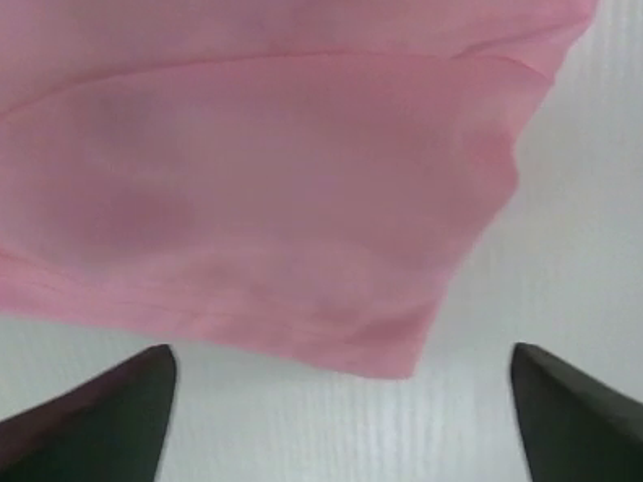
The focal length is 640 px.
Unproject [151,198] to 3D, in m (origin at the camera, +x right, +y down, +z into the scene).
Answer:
(-0.049, -0.012, 0.189)

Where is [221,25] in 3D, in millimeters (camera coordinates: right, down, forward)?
(-27, -59, 181)

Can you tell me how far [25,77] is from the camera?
0.183 m

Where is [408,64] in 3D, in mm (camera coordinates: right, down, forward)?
(25, -51, 186)

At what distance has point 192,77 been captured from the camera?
0.183m

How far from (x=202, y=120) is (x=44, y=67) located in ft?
0.148

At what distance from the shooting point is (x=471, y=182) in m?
0.200

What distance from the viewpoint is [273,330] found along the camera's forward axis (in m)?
0.218

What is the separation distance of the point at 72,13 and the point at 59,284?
0.257 feet

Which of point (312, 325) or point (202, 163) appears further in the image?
point (312, 325)

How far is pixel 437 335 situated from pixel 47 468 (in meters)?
0.156

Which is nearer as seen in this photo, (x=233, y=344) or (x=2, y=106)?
(x=2, y=106)

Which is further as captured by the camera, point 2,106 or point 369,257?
point 369,257

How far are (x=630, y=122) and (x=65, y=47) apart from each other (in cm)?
16.9

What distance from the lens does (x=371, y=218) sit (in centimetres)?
20.4

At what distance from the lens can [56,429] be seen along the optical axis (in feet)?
0.310

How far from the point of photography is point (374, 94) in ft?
0.615

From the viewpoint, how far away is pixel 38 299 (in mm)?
200

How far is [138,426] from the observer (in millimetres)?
124

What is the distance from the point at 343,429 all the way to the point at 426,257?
0.075 metres

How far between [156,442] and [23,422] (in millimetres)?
43
